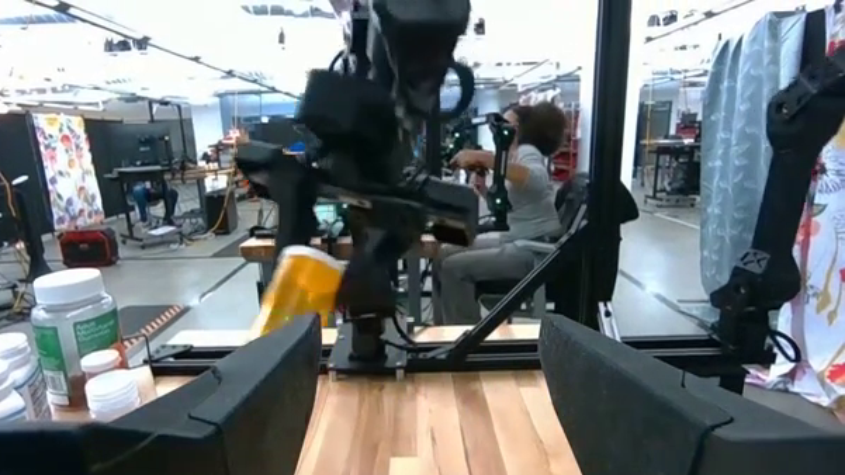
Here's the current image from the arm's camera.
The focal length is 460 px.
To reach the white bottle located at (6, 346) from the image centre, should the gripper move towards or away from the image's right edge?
away from
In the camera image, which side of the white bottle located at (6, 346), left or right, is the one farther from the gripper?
left
